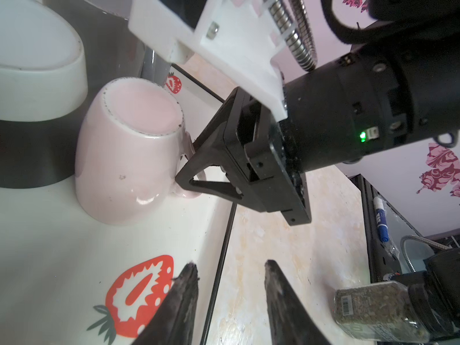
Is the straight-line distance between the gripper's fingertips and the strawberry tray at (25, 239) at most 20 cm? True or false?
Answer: True
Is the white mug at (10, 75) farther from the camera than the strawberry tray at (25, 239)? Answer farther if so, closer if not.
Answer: Closer
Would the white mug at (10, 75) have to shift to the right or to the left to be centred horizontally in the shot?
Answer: Right
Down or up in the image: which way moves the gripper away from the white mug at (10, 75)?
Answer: Down
